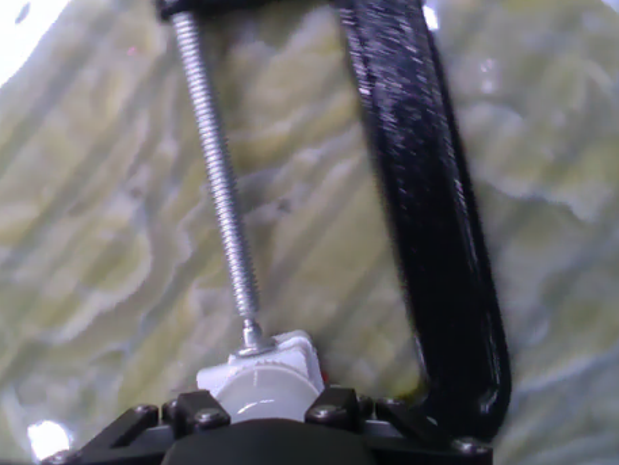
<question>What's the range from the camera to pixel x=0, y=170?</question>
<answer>33.1 cm.</answer>
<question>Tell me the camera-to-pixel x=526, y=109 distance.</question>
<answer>32.6 cm.</answer>
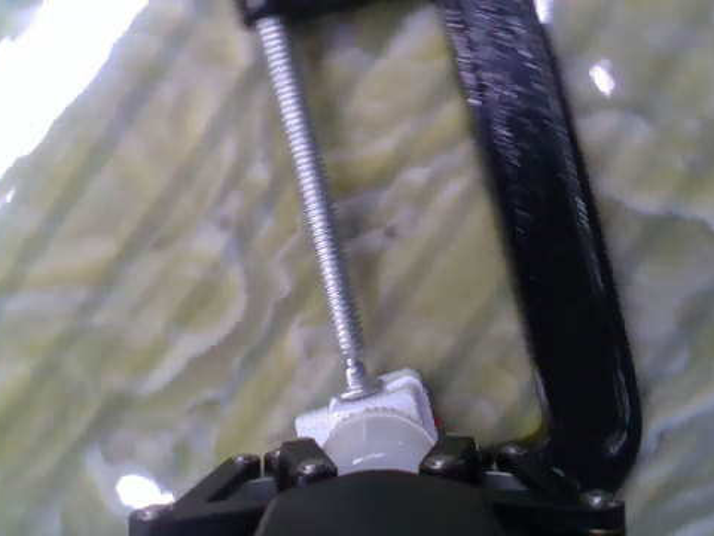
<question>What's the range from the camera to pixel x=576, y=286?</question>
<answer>30.0 cm.</answer>
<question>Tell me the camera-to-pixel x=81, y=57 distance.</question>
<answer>32.8 cm.</answer>
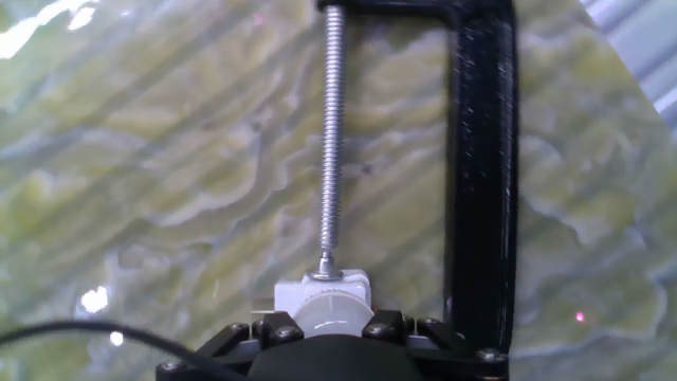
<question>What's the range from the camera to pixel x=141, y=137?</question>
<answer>32.7 cm.</answer>
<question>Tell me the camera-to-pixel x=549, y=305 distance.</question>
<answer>32.9 cm.</answer>
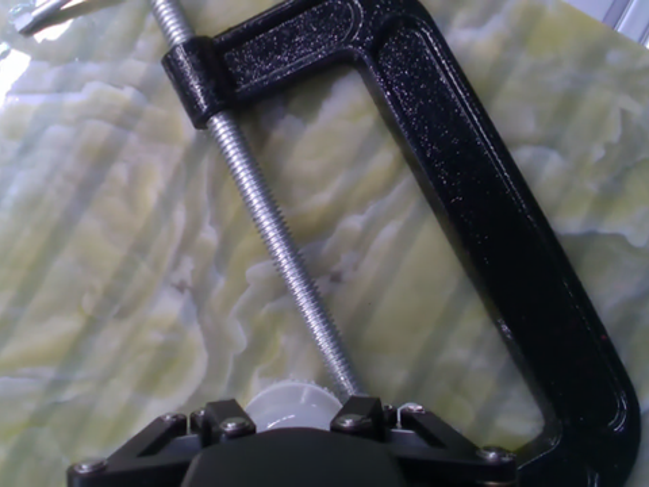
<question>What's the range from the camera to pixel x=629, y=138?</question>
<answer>32.5 cm.</answer>
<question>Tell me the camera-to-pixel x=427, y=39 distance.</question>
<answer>31.3 cm.</answer>
